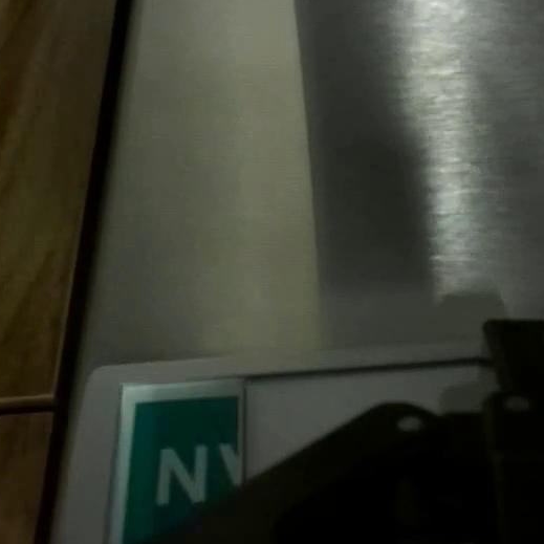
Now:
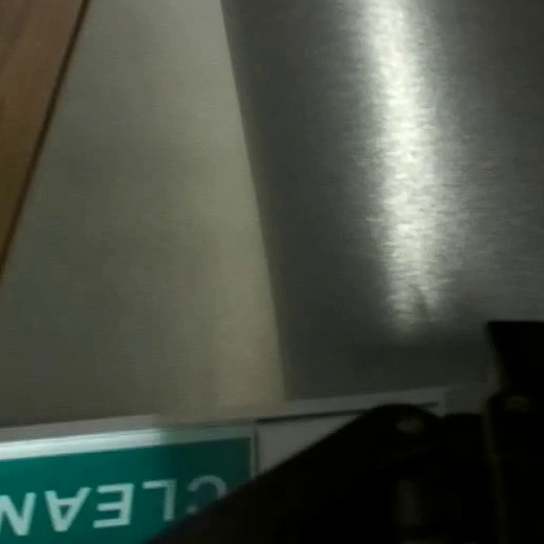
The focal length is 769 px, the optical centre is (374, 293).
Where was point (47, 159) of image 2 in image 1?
[146, 2]
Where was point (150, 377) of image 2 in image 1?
[320, 294]
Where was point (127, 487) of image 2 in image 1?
hidden
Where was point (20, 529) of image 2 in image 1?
[195, 494]
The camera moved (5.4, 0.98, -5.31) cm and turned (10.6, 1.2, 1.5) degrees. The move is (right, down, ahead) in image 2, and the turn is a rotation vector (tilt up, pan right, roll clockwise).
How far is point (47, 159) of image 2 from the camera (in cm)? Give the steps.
Same point in image 1: (146, 2)
Lens distortion: small
With the camera's turn undone = (146, 2) rotated by (-10.6, -1.2, -1.5) degrees = (135, 160)
Shift in x = 135 - 47 = 88 px
Pixels from centre = 135 - 374 = -239 px
Depth = (focal length * move right - pixels from centre * move ahead) / shift = (769 * 5.4 - (-239) * (-5.31)) / 88 = (4152.6 - 1269.09) / 88 = 2883.51 / 88 = 32.8 cm
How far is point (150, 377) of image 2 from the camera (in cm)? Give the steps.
Same point in image 1: (320, 294)
Lens distortion: small
With the camera's turn undone = (320, 294) rotated by (-10.6, -1.2, -1.5) degrees = (305, 440)
Shift in x = 305 - 150 = 155 px
Pixels from centre = 305 - 374 = -69 px
Depth = (focal length * move right - pixels from centre * move ahead) / shift = (769 * 5.4 - (-69) * (-5.31)) / 155 = (4152.6 - 366.39) / 155 = 3786.21 / 155 = 24.4 cm
